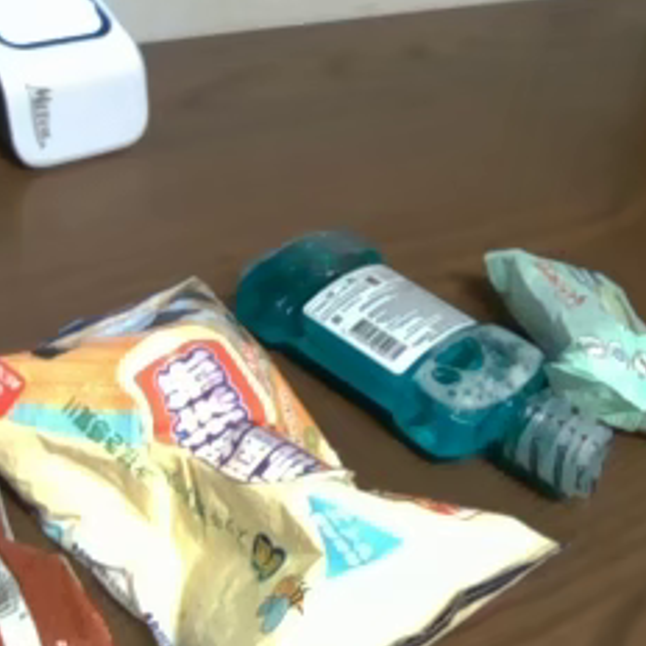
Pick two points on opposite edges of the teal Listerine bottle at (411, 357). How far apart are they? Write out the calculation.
True size: about 17.3 cm
Opposite edges: (255, 262), (597, 471)
Apparent size = sqrt((597 - 255)^2 + (471 - 262)^2) = 401 px
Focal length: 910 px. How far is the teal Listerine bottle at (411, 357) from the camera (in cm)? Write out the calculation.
Depth = focal length * true size / apparent size = 910 * 17.3 / 401 = 39.3 cm
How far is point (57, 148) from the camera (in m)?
0.52
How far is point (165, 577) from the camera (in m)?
0.29
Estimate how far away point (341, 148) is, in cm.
59.4
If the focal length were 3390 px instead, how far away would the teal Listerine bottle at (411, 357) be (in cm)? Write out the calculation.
Depth = focal length * true size / apparent size = 3390 * 17.3 / 401 = 146.3 cm
